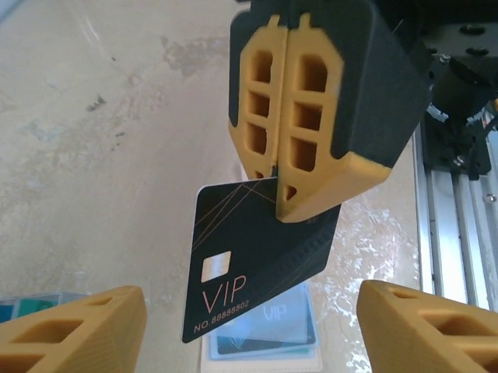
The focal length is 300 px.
(1) If a portrait-mode effect kept the foreground crisp and blurred the background, which of the metal rail @ (459,225) or the black VIP credit card @ (257,257) would end up blurrier? Answer in JSON.
Solution: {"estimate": "the metal rail"}
(2) To keep the metal rail @ (459,225) in view, which half of the photo should you cover, the right or left? Answer in JSON.
Solution: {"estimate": "left"}
(3) If a bug swapped left and right in a detector, which object would it wrongly call the left one, the black VIP credit card @ (257,257) or the metal rail @ (459,225)? Answer in JSON.
Solution: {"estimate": "the metal rail"}
(4) After exchanging the positions of the metal rail @ (459,225) and the black VIP credit card @ (257,257), would the camera see the black VIP credit card @ (257,257) as the more distant of the two? Answer in JSON.
Solution: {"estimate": "yes"}
